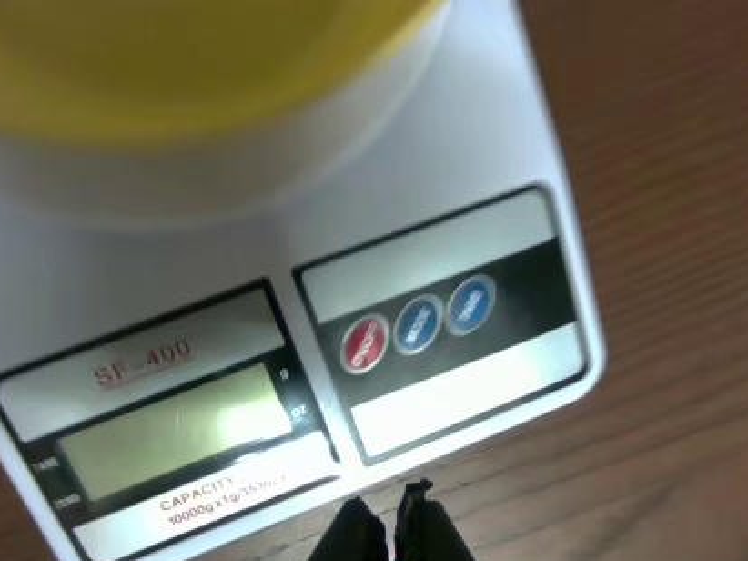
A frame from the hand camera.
Based on the photo, the length of the display at column 222, row 416 is estimated at 2 inches.
The distance between the lens and the scale at column 215, row 372 is 6 inches.
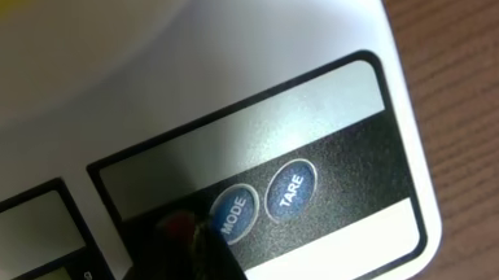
The distance between the lens and the TARE button at column 292, row 186 is 4 inches.
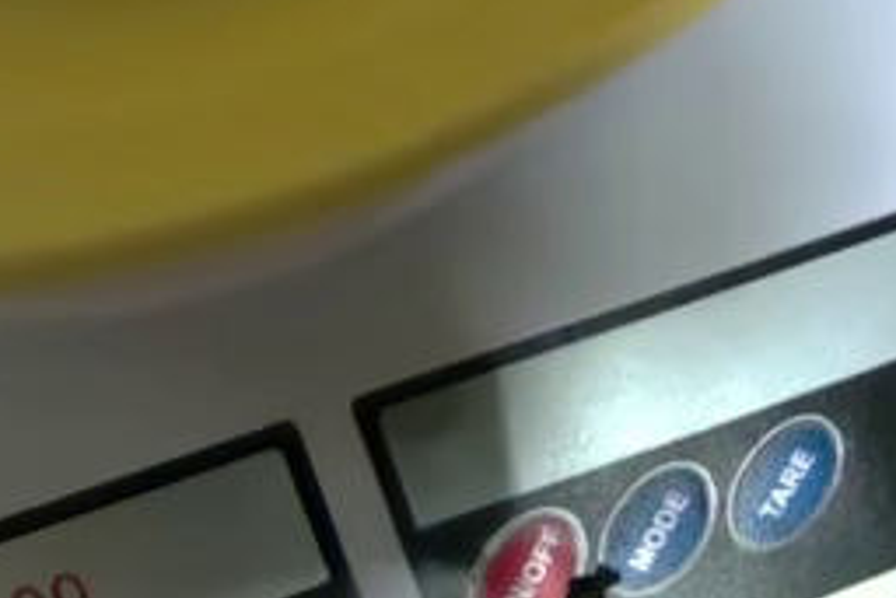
The distance between the lens and the red button at column 537, row 550 is 5 inches.
